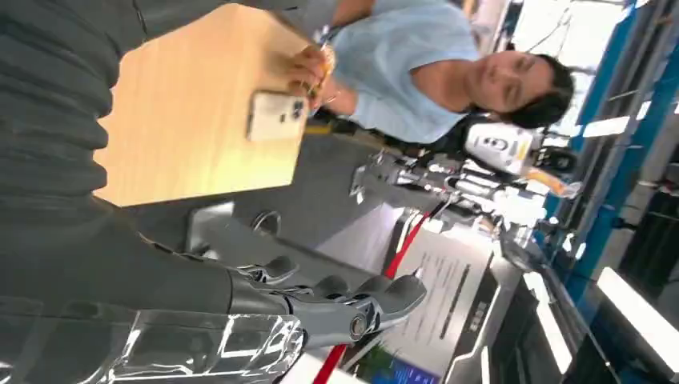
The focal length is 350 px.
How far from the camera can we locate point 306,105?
68.8 cm

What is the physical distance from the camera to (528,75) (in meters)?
0.700
